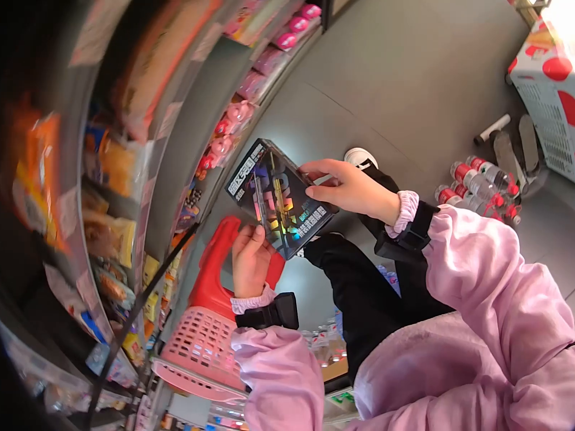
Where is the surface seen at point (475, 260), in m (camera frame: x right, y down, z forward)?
(0.197, 0.050, 0.167)

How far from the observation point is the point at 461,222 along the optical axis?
0.634ft

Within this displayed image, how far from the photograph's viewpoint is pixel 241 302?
0.326 m

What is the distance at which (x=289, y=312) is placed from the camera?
1.101ft

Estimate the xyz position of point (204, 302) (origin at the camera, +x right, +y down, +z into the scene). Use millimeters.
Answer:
(-290, 293, 676)

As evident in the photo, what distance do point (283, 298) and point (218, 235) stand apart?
65.2 cm

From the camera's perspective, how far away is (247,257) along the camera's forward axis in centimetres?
33.9

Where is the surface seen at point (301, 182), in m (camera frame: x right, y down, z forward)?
(0.020, -0.046, 0.310)

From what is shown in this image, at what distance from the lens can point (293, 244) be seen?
0.335 metres

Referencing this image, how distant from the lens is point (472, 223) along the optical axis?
0.200 m

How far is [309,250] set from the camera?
3.049 ft

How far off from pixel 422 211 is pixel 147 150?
0.373 metres

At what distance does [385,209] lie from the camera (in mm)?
233

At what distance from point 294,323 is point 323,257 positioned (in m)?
0.526

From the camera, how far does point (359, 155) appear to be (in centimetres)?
74.2
